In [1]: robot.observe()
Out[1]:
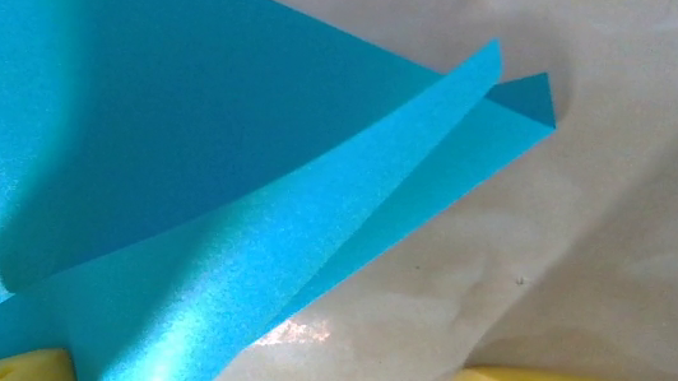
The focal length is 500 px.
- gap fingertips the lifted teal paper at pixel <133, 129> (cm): 5
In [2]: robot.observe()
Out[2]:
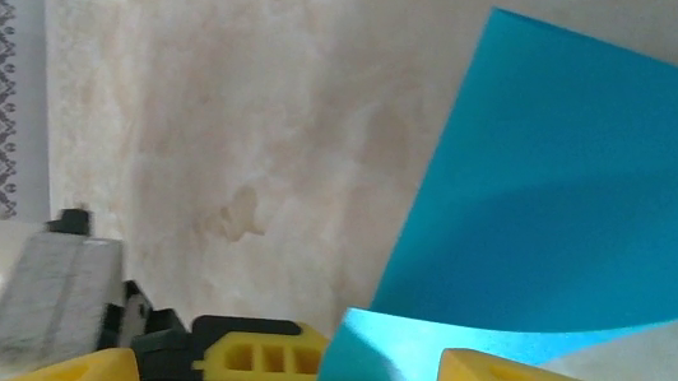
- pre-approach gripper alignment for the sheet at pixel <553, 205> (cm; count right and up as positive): (+7, +1)
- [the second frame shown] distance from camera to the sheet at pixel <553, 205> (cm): 12
